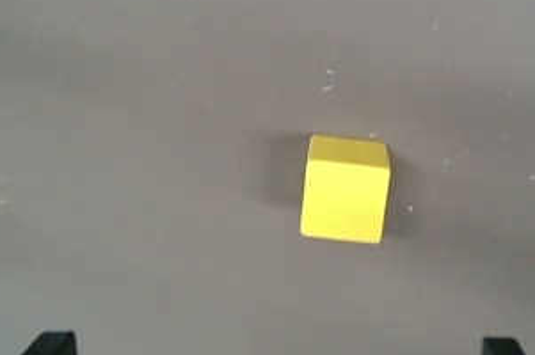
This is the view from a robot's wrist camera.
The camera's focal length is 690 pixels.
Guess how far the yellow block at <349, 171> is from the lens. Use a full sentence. The yellow block at <349, 171> has a depth from the camera of 40.3 cm.
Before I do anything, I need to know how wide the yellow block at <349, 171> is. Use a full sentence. The true width of the yellow block at <349, 171> is 4.8 cm.
